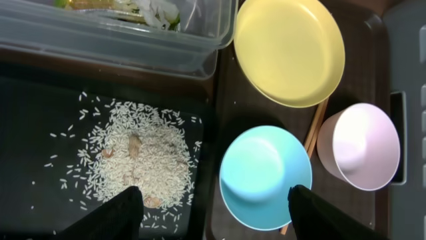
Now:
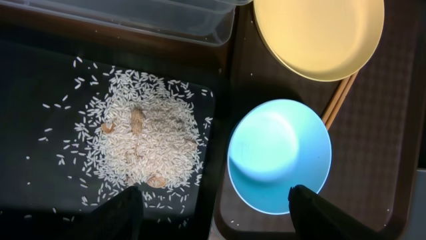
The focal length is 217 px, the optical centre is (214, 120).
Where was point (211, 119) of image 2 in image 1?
[200, 143]
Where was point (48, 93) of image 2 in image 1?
[55, 123]
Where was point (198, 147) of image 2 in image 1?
[189, 168]
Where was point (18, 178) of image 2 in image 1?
[22, 202]
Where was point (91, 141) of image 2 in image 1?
[92, 165]
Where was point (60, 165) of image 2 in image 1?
[62, 189]
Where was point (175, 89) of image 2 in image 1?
[168, 117]
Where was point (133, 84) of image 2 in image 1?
[131, 114]
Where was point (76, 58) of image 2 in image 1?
[81, 93]
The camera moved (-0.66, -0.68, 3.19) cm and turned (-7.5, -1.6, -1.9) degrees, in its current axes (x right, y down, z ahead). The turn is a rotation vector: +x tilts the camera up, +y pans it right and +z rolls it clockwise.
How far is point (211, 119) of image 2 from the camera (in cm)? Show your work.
Same point in image 1: (200, 143)
Lens distortion: small
With the camera's turn undone = (200, 143) rotated by (7.5, 1.6, 1.9) degrees = (206, 114)
Disparity in x = 206 - 211 = -5 px, too small to triangulate
Depth ~ 25.2 cm
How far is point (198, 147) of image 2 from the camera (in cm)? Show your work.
Same point in image 1: (189, 168)
Lens distortion: small
With the camera's turn undone = (189, 168) rotated by (7.5, 1.6, 1.9) degrees = (194, 138)
Disparity in y = 138 - 147 = -9 px, too small to triangulate
Depth ~ 24.9 cm
